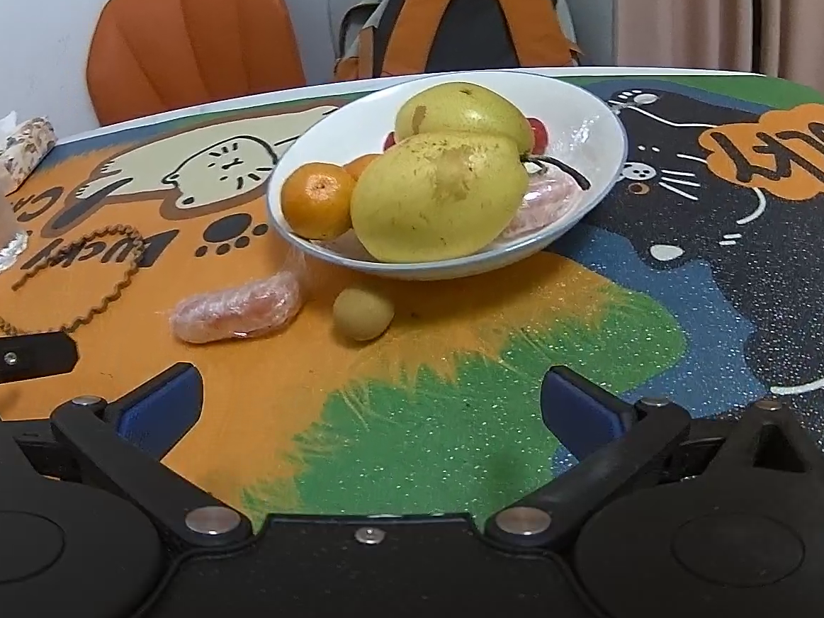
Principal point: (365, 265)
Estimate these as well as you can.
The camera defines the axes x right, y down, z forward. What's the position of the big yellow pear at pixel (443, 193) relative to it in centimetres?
(2.9, -1.9, 21.1)

